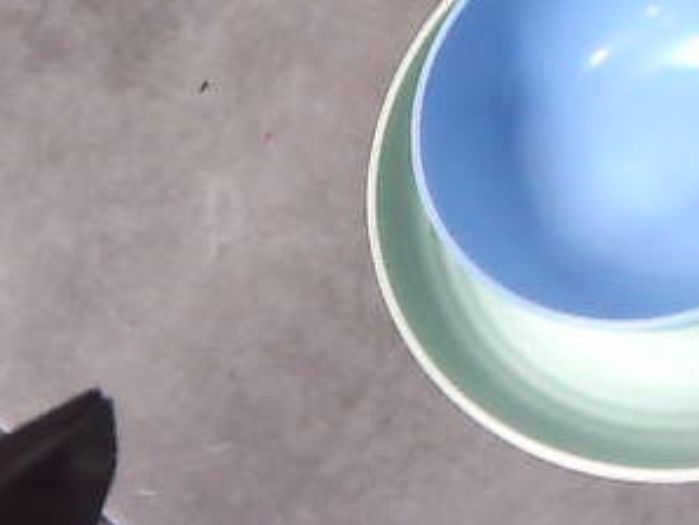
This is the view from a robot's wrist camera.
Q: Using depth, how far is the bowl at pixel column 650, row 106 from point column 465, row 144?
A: 67 mm
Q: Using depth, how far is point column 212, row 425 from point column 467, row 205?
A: 131 mm
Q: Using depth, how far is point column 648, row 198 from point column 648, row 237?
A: 14 mm
